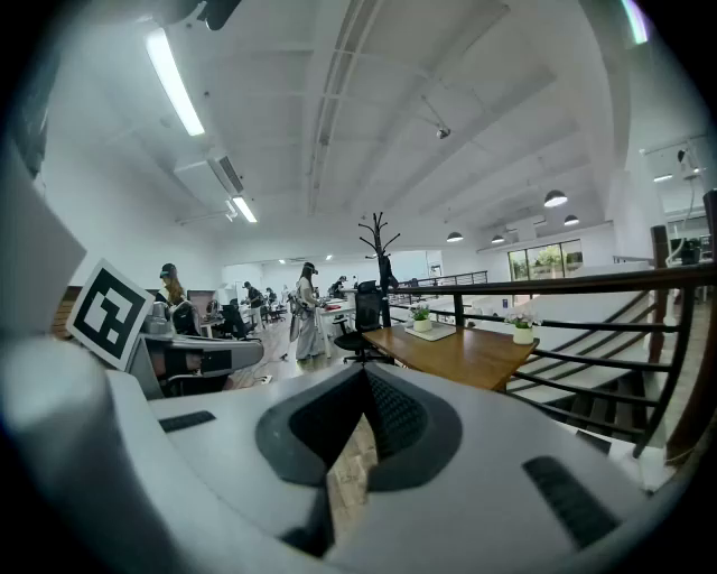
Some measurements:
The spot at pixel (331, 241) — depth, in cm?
Its depth is about 476.0 cm.
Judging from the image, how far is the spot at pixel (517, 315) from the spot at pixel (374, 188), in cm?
Close to 427.8 cm.
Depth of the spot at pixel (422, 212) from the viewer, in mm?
4978 mm from the camera.
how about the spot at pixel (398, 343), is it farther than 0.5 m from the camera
yes
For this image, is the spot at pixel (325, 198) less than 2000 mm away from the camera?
no
